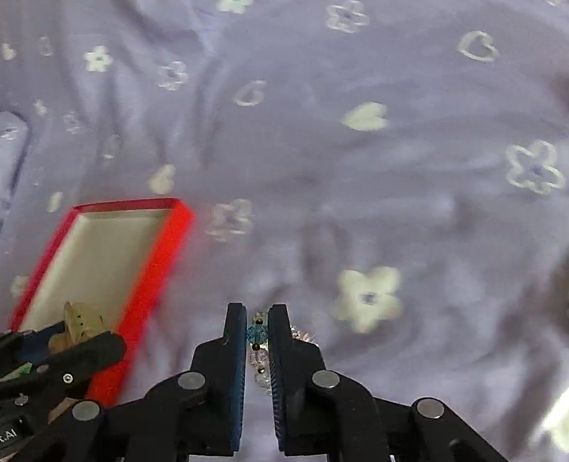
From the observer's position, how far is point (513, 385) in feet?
0.432

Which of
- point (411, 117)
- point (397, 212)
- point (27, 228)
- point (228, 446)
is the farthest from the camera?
point (27, 228)

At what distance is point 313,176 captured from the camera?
268 millimetres

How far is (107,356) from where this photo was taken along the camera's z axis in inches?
6.16

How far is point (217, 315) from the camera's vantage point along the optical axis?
0.788 feet

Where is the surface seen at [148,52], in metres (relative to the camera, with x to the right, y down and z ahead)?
(-0.185, -0.251, 0.409)

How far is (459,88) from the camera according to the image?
0.244 m

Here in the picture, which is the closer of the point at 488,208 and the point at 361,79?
the point at 488,208

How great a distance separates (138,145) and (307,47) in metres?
0.254

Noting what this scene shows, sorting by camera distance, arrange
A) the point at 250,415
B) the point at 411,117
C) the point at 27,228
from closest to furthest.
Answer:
the point at 250,415 < the point at 411,117 < the point at 27,228

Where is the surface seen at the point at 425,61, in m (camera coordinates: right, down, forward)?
(0.134, -0.156, 0.274)

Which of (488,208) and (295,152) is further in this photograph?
(295,152)

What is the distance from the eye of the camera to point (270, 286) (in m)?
0.236

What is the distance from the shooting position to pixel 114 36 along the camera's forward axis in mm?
398

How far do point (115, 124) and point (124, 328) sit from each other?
0.334m

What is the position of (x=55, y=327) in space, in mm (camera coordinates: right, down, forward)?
(-139, 60, 172)

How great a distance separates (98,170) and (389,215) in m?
0.426

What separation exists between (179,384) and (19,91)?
30.04 inches

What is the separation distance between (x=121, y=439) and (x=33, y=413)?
0.083m

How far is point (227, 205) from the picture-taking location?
0.303m

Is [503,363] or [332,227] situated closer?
[503,363]

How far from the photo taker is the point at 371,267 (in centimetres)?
20.8

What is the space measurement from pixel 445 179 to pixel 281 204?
12.7 cm
